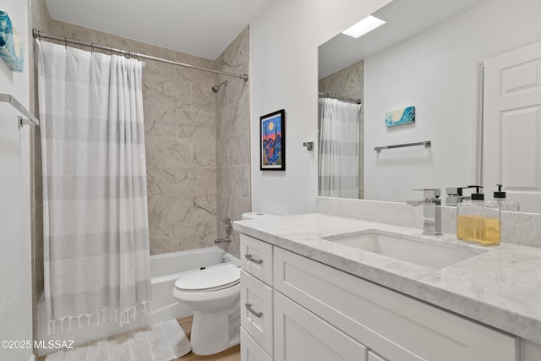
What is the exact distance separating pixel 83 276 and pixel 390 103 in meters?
2.29

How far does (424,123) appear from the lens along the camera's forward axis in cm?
111

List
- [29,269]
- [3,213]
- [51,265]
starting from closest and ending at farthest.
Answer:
[3,213]
[29,269]
[51,265]

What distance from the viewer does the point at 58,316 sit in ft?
5.86

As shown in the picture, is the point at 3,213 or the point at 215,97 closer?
the point at 3,213

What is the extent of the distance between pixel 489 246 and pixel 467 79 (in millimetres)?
606

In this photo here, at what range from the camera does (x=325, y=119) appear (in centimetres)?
158

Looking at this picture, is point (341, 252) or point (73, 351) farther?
point (73, 351)

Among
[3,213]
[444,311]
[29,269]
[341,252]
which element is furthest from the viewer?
[29,269]

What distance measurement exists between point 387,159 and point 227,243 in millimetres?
1932

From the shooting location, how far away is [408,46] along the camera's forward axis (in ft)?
3.86

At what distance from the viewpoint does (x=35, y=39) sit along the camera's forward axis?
5.75ft

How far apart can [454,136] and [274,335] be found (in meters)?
1.06

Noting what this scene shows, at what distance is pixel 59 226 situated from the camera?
1816 mm

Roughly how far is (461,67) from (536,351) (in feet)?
3.13

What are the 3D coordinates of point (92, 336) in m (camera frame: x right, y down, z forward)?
(-1.31, 1.14, 1.91)

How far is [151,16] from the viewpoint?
221 cm

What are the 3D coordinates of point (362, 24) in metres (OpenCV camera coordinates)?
(0.48, -0.81, 1.35)

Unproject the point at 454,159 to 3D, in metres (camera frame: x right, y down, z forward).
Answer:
(0.71, -0.08, 1.01)

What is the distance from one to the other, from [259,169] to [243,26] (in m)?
1.35

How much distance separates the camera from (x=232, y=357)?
1.74 metres

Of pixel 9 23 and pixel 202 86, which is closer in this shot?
pixel 9 23

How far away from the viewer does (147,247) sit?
6.83 ft
